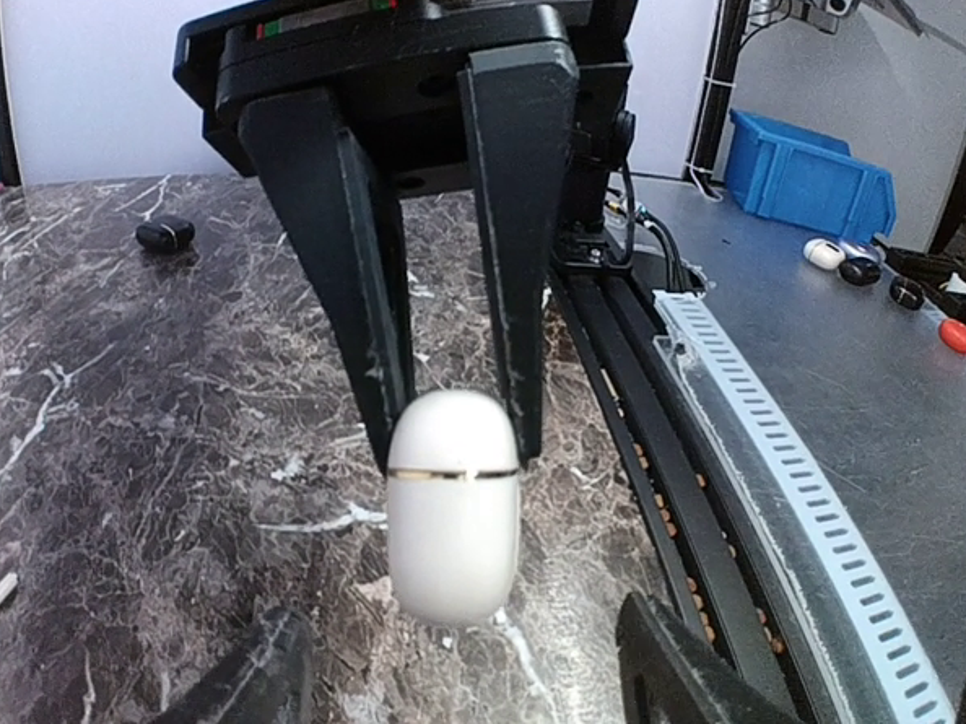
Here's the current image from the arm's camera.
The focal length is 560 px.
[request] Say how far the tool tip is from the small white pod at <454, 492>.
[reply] Looks like 3.1 cm.
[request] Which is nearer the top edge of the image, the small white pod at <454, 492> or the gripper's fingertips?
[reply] The small white pod at <454, 492> is closer to the top edge than the gripper's fingertips.
